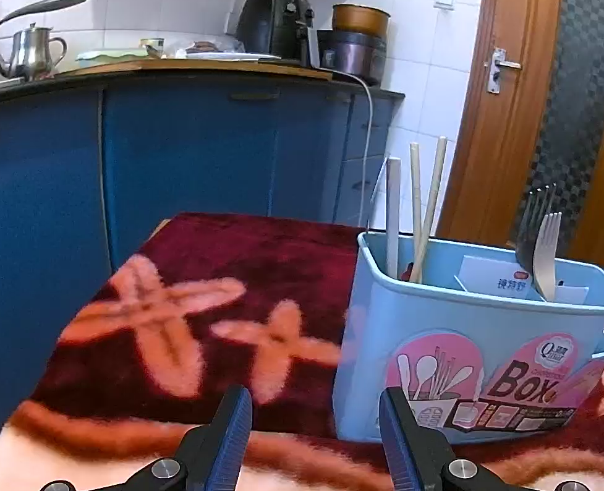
Relative to the camera, the spot at pixel <199, 247> sits at a depth of 397 millimetres.
From the lens, the spot at pixel <127, 174> is about 615 millimetres away.
The camera sees the spot at pixel <216, 15> at a depth of 1187 millimetres.
From where the picture was taken, the spot at pixel <167, 65> is about 552 millimetres away.
From the viewpoint of this photo, the spot at pixel <509, 51> is 1103 millimetres away.
Relative to the camera, the spot at pixel <308, 66> sits at a depth of 1115 millimetres.
